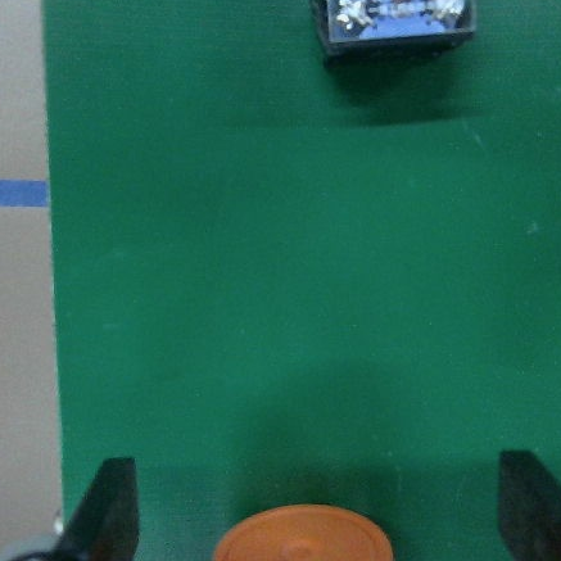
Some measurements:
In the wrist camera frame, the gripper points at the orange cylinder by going down.
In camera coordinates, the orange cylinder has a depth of 16.6 cm.
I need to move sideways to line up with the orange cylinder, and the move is 0.4 cm left.
